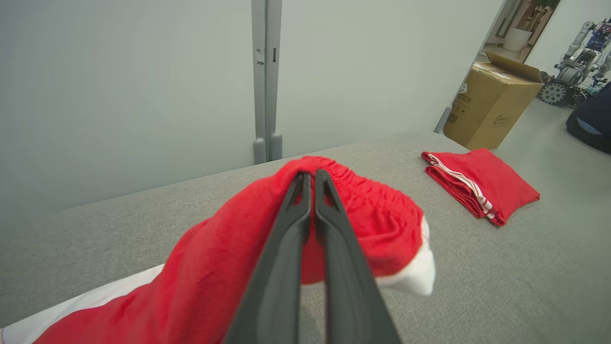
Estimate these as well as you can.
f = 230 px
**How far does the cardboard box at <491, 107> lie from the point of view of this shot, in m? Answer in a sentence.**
In camera coordinates, the cardboard box at <491, 107> has a depth of 0.896 m.

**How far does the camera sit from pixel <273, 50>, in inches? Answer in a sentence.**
Measured from the camera, pixel <273, 50> is 20.2 in away.

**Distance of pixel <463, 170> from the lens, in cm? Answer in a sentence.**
Pixel <463, 170> has a depth from the camera of 41.4 cm.

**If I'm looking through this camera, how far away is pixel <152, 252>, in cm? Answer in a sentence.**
Looking through the camera, pixel <152, 252> is about 25.1 cm away.

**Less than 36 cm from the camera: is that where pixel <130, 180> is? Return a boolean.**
False

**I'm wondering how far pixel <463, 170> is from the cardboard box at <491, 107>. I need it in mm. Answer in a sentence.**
The distance separating the cardboard box at <491, 107> and pixel <463, 170> is roughly 703 mm.

